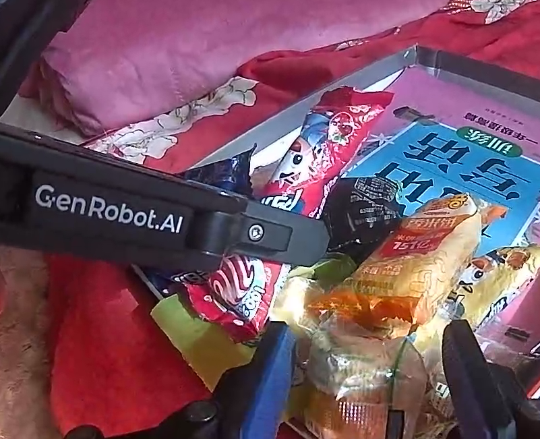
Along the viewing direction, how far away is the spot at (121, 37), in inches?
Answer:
13.6
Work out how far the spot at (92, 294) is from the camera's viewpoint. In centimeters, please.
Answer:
22.4
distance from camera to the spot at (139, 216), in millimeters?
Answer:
72
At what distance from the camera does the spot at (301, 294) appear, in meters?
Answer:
0.162
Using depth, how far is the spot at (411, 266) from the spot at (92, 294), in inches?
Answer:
7.1
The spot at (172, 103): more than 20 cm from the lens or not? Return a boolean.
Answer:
True
